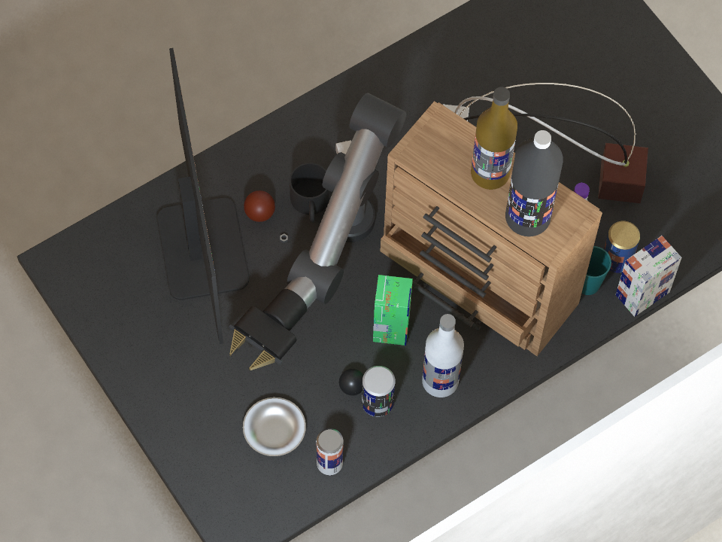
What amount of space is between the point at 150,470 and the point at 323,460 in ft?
3.520

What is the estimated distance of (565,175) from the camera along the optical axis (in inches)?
180.87

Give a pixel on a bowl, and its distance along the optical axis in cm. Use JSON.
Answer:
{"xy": [274, 426], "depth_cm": 433.2}

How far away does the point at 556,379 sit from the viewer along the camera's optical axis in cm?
530.8

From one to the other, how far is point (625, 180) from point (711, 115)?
1.005ft

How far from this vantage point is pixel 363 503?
5.161 meters

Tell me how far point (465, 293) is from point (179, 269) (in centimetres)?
62.4

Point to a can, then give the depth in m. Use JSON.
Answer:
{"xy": [329, 452], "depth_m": 4.174}

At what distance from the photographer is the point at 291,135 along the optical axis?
182.20 inches

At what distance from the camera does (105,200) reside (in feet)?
18.061

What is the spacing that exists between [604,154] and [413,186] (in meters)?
0.588

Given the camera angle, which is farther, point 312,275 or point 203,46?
point 203,46

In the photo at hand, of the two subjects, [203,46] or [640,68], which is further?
[203,46]

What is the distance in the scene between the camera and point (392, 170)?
13.688 ft

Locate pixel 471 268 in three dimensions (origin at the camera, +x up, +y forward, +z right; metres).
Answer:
(0.005, 4.166, 0.218)

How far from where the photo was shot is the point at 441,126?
415.8 cm

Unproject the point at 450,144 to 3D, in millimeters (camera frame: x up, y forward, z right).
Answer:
(247, 4141, 174)

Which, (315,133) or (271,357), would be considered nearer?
(271,357)

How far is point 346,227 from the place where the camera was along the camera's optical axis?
433.0cm
